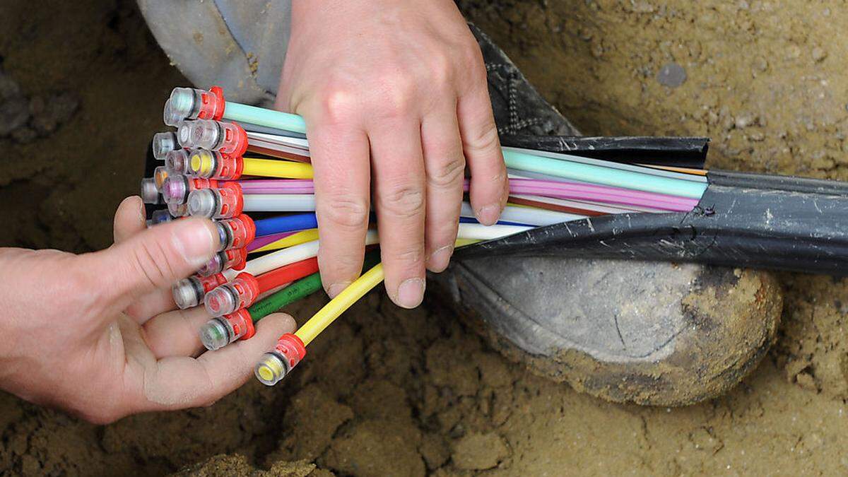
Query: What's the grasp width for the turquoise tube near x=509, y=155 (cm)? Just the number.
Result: 0.6
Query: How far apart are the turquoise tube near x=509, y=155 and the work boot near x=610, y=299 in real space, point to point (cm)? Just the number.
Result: 8.6
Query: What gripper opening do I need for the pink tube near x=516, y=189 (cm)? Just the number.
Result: 0.6
